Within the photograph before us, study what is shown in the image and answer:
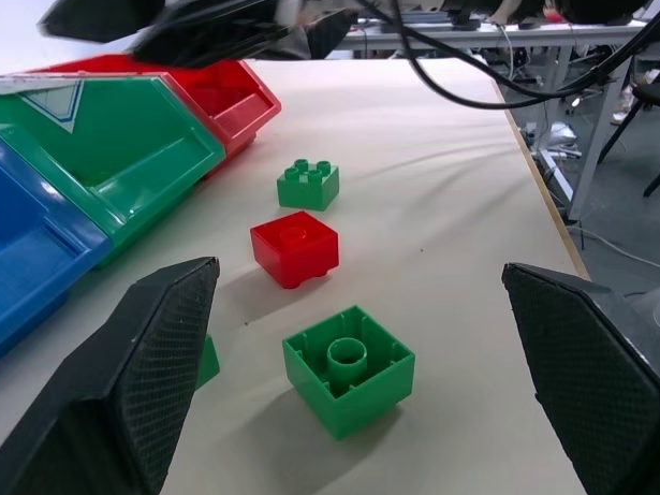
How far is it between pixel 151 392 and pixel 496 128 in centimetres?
39.3

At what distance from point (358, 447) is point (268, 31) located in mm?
222

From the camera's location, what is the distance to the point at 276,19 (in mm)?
233

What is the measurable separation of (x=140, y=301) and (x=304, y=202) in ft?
0.68

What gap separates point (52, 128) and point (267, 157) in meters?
0.16

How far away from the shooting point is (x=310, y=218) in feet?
0.71

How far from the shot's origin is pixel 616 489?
63 mm

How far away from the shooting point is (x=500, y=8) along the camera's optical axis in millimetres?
286

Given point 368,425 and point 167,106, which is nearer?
point 368,425

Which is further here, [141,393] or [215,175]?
[215,175]

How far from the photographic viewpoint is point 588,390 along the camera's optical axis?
0.07 m

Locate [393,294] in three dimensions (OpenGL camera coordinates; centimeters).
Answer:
(2.9, -2.2, -19.6)

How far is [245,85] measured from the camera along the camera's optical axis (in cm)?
37.8

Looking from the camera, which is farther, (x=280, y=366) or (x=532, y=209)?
(x=532, y=209)

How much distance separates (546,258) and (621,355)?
0.540 feet

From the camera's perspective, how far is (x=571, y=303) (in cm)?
7.5

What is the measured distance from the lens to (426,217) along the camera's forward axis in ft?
0.84

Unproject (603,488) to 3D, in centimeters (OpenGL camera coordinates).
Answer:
(4.3, -3.8, -6.6)

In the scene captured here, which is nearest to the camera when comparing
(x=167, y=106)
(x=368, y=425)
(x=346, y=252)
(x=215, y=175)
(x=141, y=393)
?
(x=141, y=393)

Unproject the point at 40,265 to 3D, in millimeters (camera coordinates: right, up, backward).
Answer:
(-111, -7, -159)

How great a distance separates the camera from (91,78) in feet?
0.89

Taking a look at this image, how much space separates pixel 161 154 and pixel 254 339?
13.3 centimetres

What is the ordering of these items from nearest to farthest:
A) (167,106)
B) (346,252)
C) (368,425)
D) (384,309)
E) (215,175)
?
(368,425) < (384,309) < (346,252) < (167,106) < (215,175)
